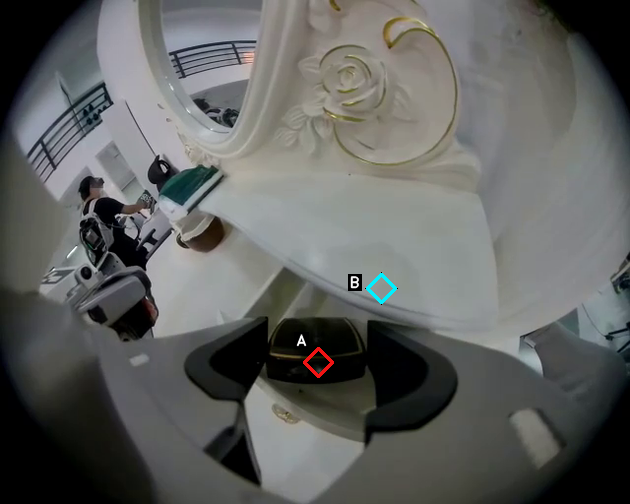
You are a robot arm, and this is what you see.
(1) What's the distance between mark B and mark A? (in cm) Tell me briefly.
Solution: About 6.2 cm apart.
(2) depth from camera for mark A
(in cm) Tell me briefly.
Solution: About 8.2 cm.
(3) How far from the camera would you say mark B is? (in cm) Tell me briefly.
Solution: About 8.0 cm from the camera.
